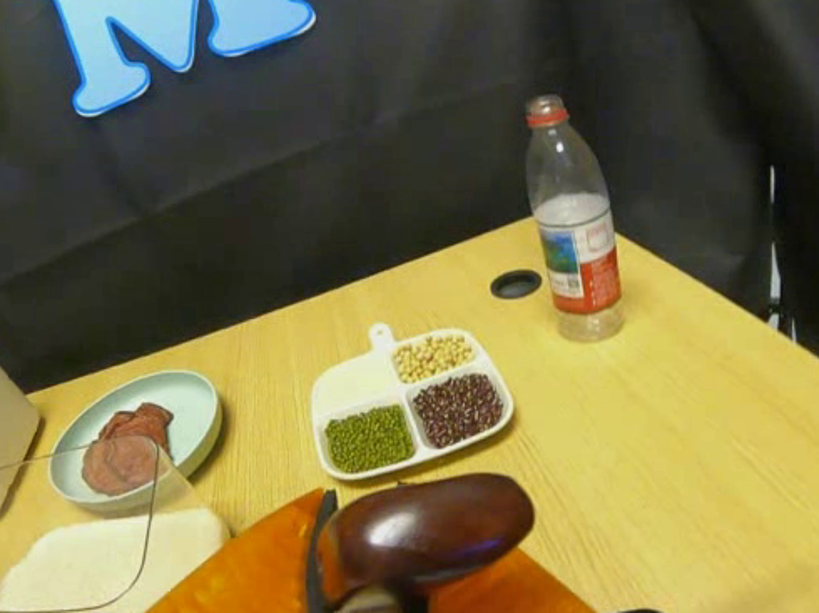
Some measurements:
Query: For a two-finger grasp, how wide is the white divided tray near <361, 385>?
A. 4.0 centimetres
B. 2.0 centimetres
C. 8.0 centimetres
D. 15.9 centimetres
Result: D
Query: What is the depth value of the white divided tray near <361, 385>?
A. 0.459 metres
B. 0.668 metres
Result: A
